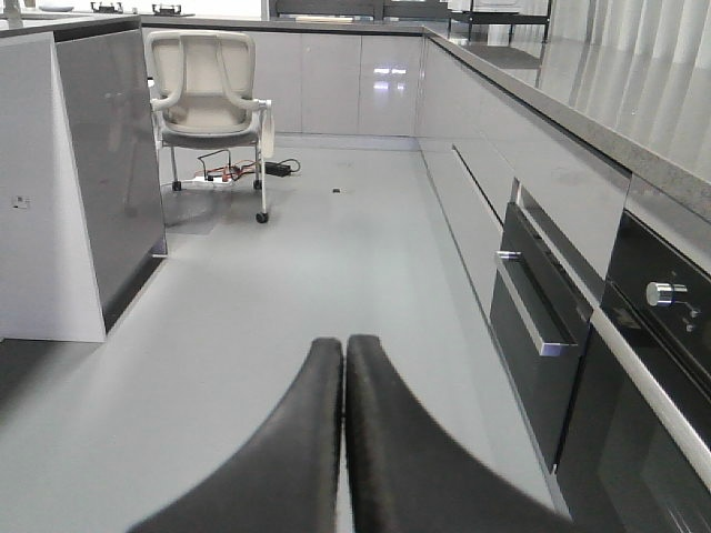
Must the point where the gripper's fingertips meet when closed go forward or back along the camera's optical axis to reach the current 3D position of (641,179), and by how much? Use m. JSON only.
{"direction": "forward", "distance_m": 0.658}

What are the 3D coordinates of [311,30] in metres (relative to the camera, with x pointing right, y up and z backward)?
(-0.197, 1.376, -3.575)

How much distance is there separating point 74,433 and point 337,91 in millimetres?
2881

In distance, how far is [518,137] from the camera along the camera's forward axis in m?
1.42

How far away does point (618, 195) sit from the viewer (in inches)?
33.75

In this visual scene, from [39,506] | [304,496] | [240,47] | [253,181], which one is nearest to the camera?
[304,496]

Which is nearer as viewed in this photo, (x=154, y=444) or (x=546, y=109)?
(x=546, y=109)

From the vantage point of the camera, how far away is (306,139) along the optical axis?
3.90 m

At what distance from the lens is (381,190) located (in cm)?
308.3

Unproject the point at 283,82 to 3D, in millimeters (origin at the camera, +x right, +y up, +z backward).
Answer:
(-394, 1083, -3727)

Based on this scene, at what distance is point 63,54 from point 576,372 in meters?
1.40

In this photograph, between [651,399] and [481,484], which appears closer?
[481,484]

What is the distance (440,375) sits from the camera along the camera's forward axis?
1.58 meters

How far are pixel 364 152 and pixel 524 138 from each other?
8.197 ft

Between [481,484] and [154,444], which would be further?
[154,444]

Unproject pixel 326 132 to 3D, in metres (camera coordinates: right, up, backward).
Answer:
(-0.113, 0.775, -3.871)

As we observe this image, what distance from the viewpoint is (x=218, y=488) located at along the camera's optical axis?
65 millimetres

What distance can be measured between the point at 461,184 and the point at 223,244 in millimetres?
1042

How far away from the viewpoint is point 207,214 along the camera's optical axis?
2.71 meters

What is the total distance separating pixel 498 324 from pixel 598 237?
0.69 metres

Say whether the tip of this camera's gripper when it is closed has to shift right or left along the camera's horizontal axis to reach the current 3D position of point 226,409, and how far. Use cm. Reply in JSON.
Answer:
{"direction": "left", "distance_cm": 30.3}

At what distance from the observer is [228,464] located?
7.0cm

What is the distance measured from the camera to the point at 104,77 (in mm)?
1654

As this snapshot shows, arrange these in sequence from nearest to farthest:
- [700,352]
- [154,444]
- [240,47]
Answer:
[700,352]
[154,444]
[240,47]

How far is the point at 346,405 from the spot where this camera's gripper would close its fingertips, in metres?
0.01

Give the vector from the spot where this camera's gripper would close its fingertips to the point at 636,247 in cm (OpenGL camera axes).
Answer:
(42.6, 2.3, -68.1)

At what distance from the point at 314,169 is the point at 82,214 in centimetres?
202.1
